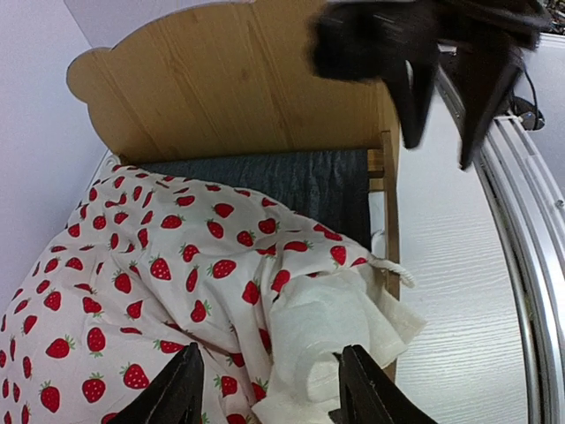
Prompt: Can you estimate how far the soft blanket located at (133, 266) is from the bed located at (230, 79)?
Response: 0.192 m

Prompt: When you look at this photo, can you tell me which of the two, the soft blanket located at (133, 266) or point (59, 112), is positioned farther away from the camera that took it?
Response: point (59, 112)

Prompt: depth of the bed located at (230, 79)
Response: 0.272 m

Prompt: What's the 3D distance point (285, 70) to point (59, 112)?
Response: 0.555 m

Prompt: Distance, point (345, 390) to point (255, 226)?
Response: 0.168 m

